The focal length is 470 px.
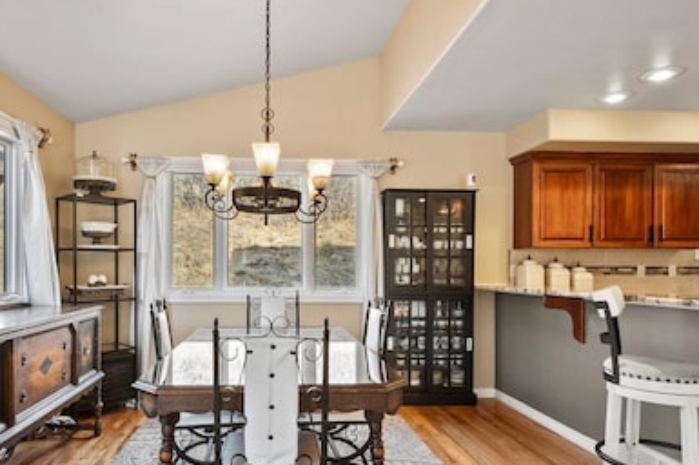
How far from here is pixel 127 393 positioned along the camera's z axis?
3668 millimetres

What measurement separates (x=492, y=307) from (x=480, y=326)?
0.21 metres

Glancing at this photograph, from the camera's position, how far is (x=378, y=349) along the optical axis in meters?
2.93

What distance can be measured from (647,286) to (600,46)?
2.74 metres

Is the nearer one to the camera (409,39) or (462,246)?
(409,39)

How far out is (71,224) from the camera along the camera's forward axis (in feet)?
13.1

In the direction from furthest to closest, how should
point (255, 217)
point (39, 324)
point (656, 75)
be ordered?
point (255, 217), point (656, 75), point (39, 324)

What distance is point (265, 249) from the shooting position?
14.5ft

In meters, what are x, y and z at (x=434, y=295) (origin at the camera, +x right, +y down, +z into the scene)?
(0.73, 0.59, 4.36)

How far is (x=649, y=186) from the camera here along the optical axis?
15.3 ft

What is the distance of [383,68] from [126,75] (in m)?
2.27

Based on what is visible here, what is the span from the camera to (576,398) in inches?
134

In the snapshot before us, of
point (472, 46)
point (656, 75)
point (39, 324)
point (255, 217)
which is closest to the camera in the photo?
point (39, 324)

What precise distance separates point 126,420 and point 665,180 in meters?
5.05

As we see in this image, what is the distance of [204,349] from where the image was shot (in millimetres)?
2545

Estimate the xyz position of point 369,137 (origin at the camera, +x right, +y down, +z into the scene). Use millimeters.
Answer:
(145, -861, 4658)

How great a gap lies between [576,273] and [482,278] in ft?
2.54

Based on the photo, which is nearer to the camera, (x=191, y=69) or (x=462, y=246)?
(x=191, y=69)

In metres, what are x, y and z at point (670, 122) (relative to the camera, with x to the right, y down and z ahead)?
(2.52, -0.83, 4.35)

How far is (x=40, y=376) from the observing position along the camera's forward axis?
224 centimetres

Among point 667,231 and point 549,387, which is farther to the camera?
point 667,231

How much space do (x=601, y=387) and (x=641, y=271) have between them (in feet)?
6.85

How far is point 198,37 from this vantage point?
333 centimetres
